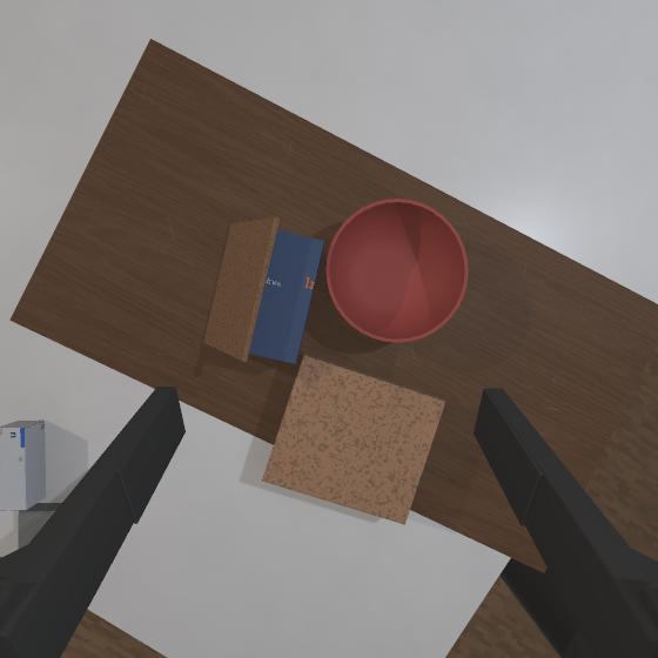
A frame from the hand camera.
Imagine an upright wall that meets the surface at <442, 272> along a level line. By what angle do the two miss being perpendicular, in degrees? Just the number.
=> 52
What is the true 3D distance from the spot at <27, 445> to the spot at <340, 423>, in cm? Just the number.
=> 28.2
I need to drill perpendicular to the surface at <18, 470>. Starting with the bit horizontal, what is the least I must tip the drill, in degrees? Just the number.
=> 89
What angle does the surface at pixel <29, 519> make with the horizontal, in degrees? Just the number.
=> 0
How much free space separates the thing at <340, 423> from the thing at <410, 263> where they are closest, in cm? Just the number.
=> 3.6
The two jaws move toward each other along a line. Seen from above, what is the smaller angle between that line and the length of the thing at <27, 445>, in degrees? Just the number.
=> 89
